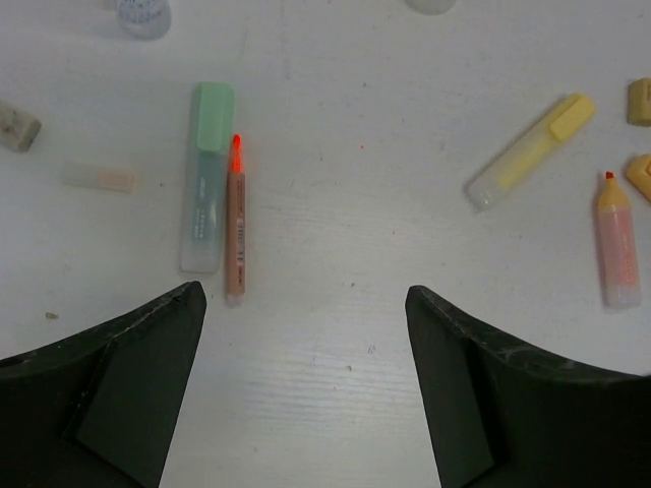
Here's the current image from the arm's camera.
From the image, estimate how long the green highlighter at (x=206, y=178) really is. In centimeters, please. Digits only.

12.0

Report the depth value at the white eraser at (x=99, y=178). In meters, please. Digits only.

0.243

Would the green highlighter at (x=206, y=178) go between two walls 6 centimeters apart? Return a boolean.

True

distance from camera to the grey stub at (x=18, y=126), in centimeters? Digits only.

22.8

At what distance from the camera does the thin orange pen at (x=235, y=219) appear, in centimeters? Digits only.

24.9

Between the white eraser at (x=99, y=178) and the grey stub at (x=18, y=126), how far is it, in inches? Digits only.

2.0

